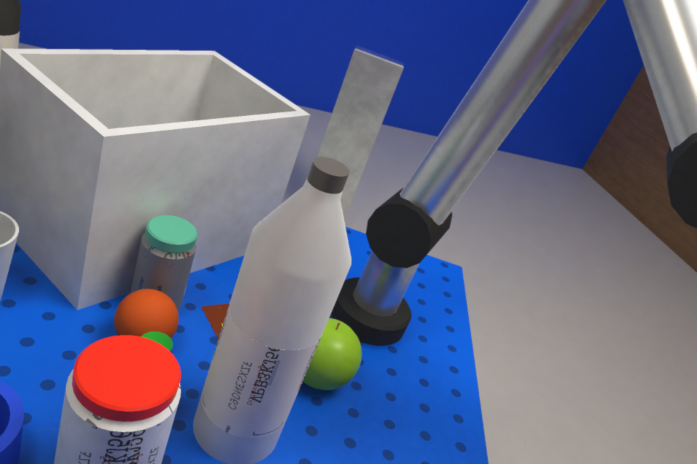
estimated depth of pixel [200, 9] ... 2.940m.
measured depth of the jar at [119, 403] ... 0.446m.
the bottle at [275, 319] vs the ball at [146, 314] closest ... The bottle.
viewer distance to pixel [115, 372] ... 0.467m.
